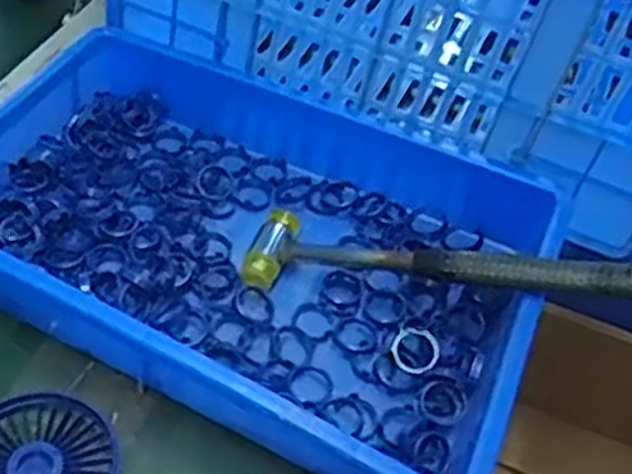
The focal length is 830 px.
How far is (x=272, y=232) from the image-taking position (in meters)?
0.548

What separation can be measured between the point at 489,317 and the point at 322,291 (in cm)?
10.3

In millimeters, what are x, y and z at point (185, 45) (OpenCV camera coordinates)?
(-103, -151, 647)

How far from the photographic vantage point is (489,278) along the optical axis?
0.492 metres

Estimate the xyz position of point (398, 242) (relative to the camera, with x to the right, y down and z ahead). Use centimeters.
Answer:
(5.3, 0.4, 57.2)

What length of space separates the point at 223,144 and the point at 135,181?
77 mm

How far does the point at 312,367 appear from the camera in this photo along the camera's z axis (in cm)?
50.3

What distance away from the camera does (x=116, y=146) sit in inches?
23.41

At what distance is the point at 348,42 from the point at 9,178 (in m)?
0.254

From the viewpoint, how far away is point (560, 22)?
53.5 centimetres

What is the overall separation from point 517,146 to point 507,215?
5.4cm

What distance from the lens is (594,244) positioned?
626 mm

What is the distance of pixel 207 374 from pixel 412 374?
136mm

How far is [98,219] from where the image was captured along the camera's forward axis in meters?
0.542

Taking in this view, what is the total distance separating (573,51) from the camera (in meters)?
0.546

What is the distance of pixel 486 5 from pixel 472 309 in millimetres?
191

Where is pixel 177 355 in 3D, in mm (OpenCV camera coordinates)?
(-72, 62, 429)

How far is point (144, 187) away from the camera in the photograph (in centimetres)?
57.5
